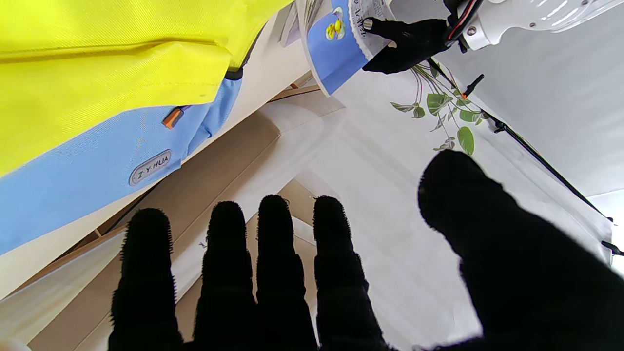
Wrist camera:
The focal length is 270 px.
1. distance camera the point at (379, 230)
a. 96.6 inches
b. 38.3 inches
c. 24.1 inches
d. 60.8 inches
c
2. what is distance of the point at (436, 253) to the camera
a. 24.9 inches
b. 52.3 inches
a
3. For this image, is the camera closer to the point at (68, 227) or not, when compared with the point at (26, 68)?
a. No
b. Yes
a
